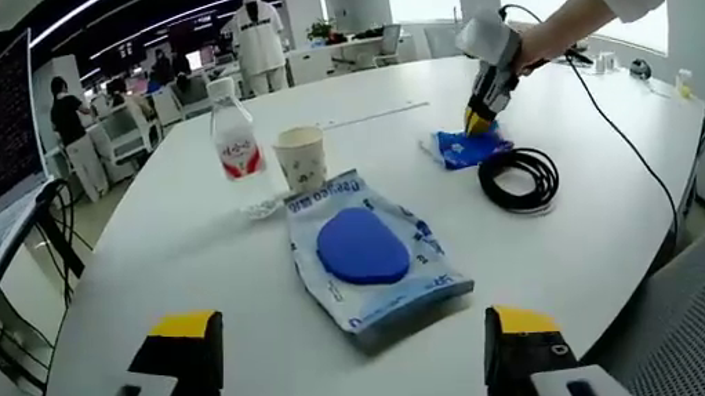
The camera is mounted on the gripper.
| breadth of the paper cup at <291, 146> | 0.055 metres |
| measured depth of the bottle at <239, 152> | 0.303 metres |
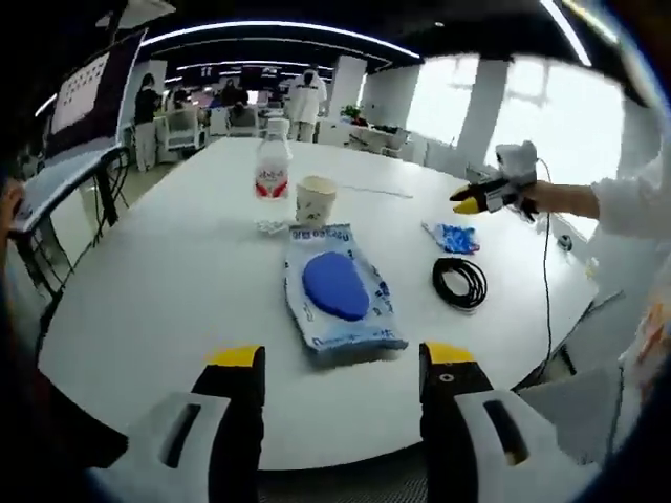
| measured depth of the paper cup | 0.308 metres |
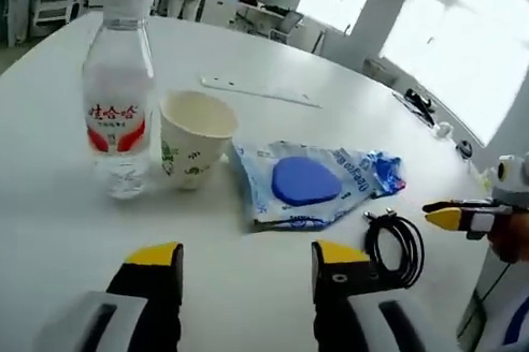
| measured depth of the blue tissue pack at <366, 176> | 0.322 metres |
